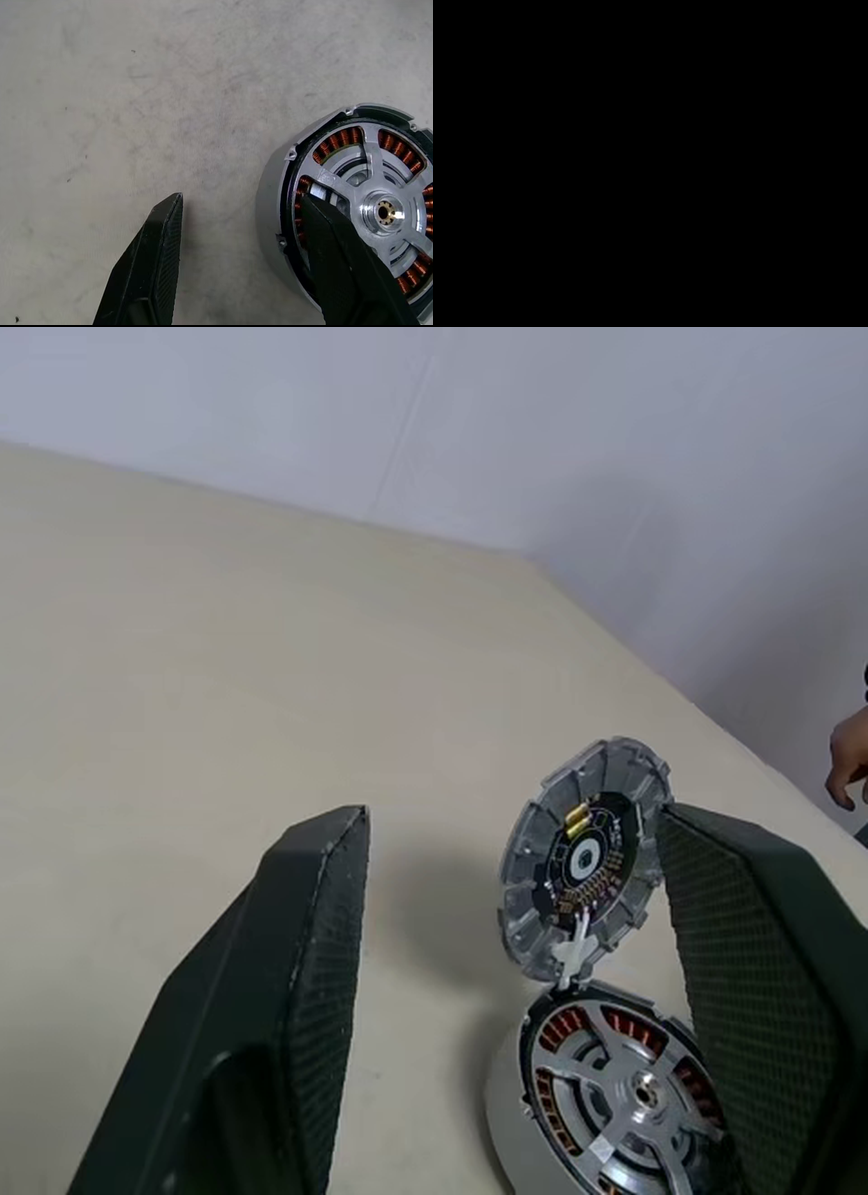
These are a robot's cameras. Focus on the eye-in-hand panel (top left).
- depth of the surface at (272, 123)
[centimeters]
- I'd say 13.3 centimeters.
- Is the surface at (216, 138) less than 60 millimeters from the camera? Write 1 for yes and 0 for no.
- 0
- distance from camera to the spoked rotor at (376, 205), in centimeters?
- It's 10.2 centimeters away.
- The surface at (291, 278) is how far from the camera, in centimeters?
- The surface at (291, 278) sits about 9.9 centimeters away.
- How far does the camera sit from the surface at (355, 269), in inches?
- Looks like 2.6 inches.
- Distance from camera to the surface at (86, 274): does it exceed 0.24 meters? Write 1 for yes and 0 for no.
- 0
